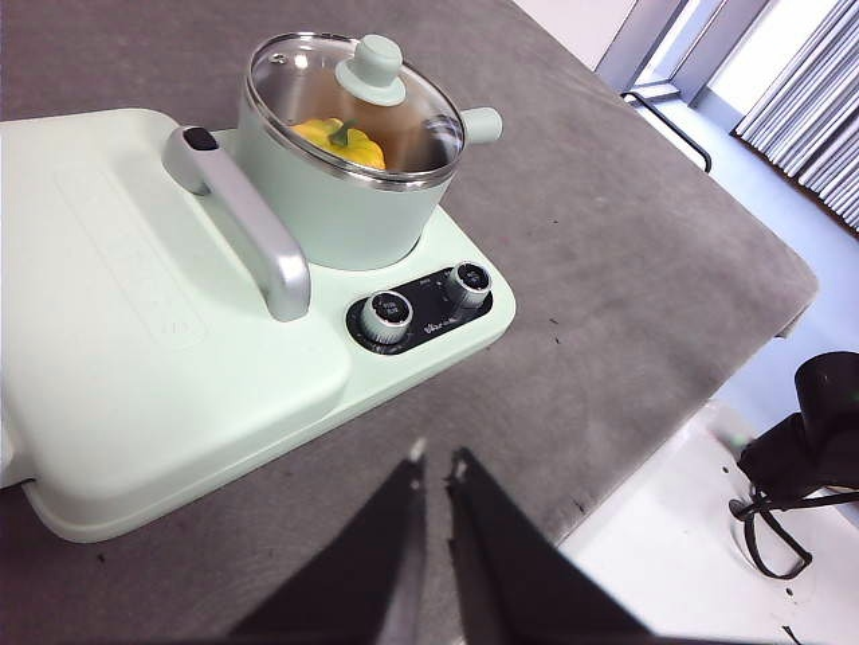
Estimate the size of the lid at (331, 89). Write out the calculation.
Real size ≈ 15.2 cm
Endpoints: (256, 52), (458, 153)
Apparent size = √((458 − 256)² + (153 − 52)²) = 226 px
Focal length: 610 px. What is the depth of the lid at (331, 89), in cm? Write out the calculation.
Depth = focal length × real size / apparent size = 610 × 15.2 / 226 = 41.0 cm
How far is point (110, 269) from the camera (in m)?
0.334
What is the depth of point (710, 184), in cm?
91.6
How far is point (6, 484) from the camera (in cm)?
28.0
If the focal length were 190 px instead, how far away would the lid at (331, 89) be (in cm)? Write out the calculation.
Depth = focal length × real size / apparent size = 190 × 15.2 / 226 = 12.8 cm
